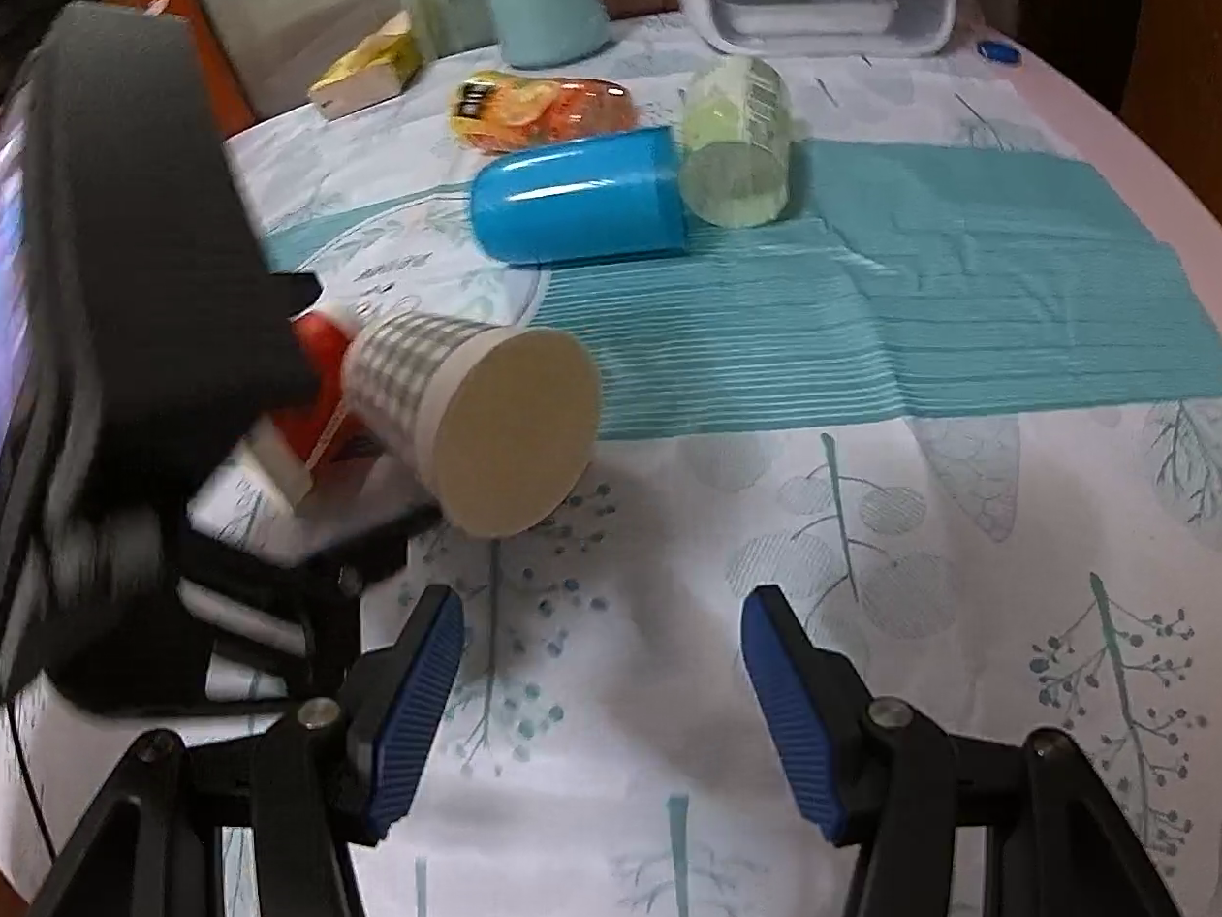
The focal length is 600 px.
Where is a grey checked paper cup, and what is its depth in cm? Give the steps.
Pixel: (489, 410)
Endpoints: (454, 523), (480, 323)
Apparent size = √((480 − 454)² + (523 − 323)²) = 202 px
Actual size ≈ 6.4 cm
Depth = focal length × actual size / apparent size = 600 × 6.4 / 202 = 19.0 cm
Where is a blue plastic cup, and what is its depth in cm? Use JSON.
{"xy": [602, 196], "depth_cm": 25.3}
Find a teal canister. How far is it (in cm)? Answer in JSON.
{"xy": [548, 16], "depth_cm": 45.2}
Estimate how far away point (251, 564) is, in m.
0.126
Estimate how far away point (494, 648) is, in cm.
19.3
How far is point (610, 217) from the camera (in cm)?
25.9
